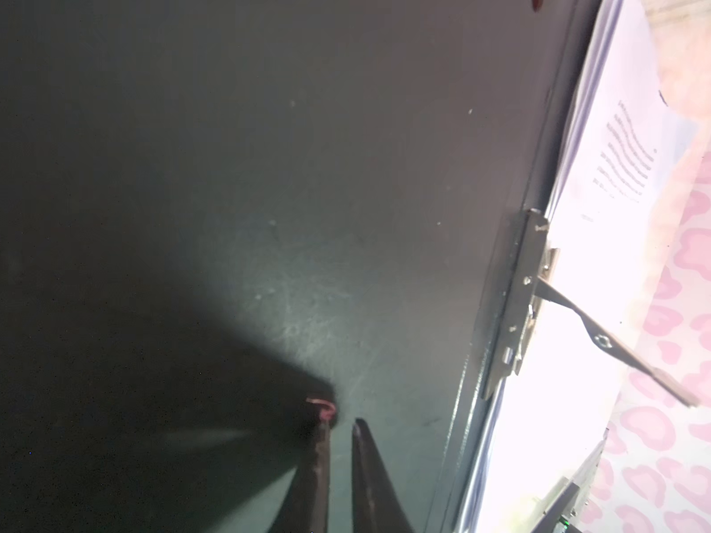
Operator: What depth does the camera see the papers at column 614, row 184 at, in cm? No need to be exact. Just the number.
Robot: 21
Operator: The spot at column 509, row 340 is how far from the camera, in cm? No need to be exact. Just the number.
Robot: 16
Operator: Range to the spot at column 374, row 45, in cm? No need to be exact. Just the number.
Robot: 7
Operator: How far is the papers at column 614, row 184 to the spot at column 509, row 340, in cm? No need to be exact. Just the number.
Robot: 14
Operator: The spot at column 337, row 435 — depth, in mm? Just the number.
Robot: 97
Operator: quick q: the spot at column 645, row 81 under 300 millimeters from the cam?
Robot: yep
